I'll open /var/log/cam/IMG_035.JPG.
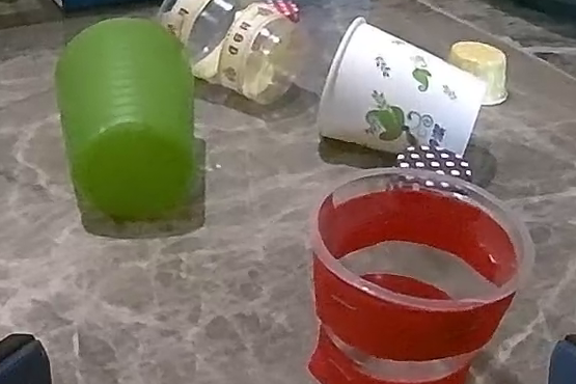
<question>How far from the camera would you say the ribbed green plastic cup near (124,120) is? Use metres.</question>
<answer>0.332 m</answer>
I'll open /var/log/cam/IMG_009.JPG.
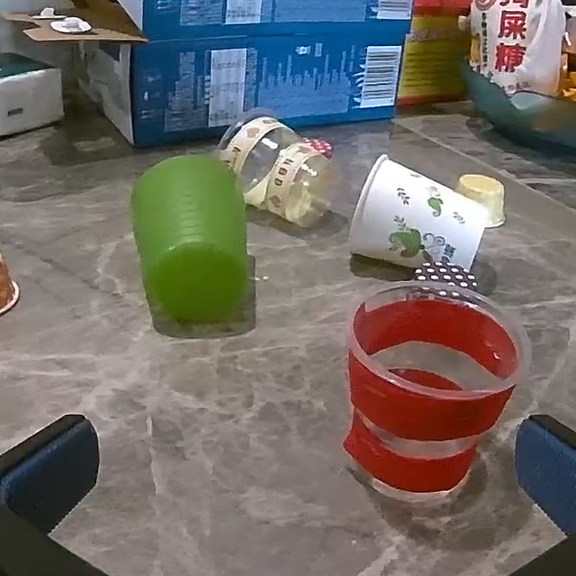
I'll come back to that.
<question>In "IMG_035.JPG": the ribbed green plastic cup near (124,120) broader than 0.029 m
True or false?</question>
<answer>true</answer>
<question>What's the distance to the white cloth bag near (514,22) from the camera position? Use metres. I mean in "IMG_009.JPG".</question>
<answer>0.607 m</answer>
